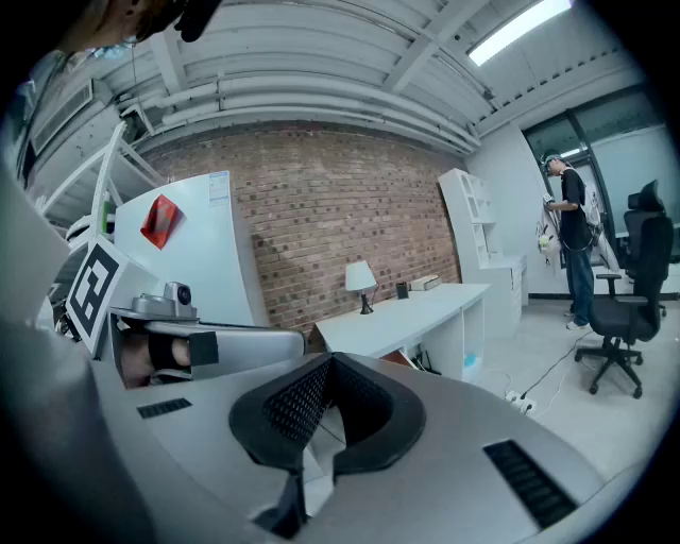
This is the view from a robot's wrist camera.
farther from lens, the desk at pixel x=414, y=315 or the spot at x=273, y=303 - the spot at x=273, y=303
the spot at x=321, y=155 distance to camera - 47.6in
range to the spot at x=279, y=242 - 42.5in
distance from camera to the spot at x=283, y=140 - 43.4in
